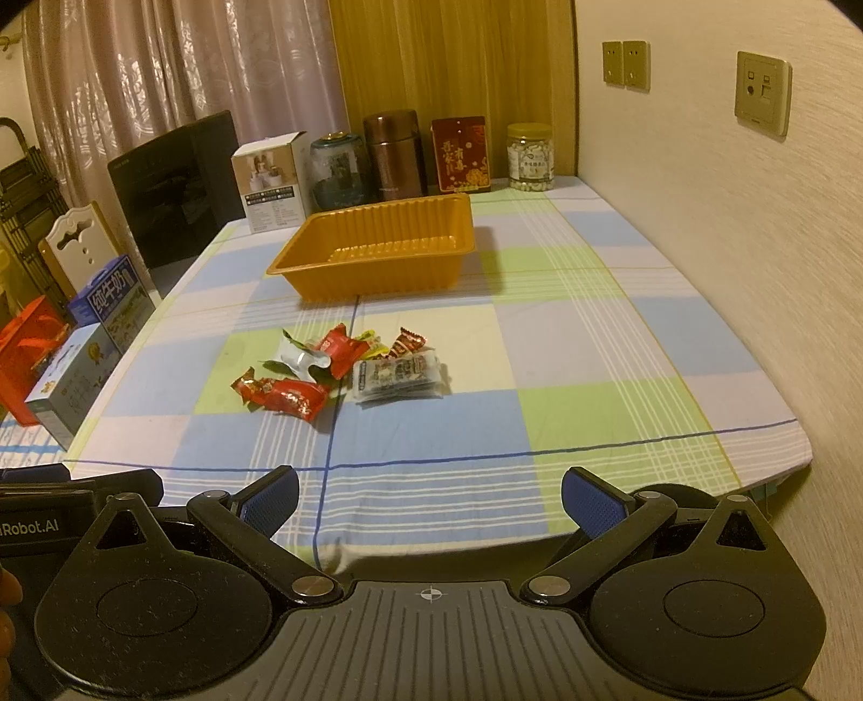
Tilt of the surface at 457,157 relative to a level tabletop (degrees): 89°
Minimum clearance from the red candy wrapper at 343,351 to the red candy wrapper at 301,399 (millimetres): 21 mm
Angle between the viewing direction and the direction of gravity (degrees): 50°
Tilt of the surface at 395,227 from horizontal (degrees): 77°
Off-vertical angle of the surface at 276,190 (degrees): 0°
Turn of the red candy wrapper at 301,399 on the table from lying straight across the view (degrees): 22°
